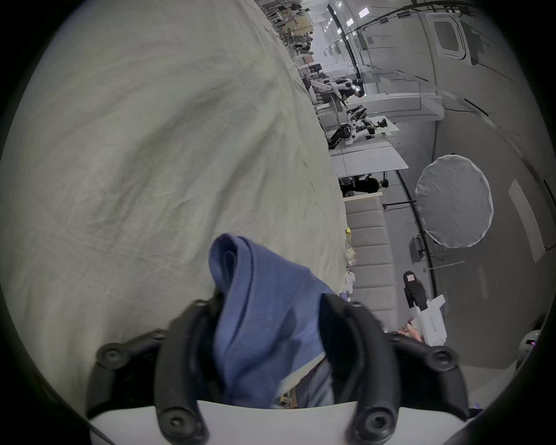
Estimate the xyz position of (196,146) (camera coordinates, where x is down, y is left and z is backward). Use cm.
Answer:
(-4.9, 5.2, -8.9)

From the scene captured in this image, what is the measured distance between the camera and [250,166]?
142mm

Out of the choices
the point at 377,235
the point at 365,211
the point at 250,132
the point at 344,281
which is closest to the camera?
the point at 250,132

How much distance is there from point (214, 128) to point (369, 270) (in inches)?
48.39

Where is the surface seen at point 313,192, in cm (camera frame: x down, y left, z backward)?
(-6.7, -7.7, -34.9)

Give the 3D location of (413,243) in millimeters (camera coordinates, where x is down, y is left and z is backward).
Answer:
(811, -5426, -5163)

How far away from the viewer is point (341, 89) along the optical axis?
275.3 cm

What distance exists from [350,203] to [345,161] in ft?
7.251

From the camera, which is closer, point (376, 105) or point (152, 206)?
point (152, 206)

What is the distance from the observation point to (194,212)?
87 millimetres

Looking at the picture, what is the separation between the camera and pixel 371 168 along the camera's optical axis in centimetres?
265.5

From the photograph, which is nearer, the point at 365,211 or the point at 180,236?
the point at 180,236

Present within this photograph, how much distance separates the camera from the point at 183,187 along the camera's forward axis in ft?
0.265

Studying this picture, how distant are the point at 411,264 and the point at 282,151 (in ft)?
23.793

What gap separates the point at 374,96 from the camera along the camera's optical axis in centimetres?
392.8

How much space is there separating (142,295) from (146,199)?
0.044 m

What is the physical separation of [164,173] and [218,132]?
0.191ft

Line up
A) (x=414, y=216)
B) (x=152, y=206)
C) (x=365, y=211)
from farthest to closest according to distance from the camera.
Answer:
(x=414, y=216), (x=365, y=211), (x=152, y=206)

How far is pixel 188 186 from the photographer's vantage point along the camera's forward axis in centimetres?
8.4

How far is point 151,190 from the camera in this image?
0.064 metres

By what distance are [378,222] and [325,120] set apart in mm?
4089

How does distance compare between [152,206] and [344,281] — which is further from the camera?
[344,281]

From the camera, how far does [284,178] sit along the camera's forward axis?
20.9 cm
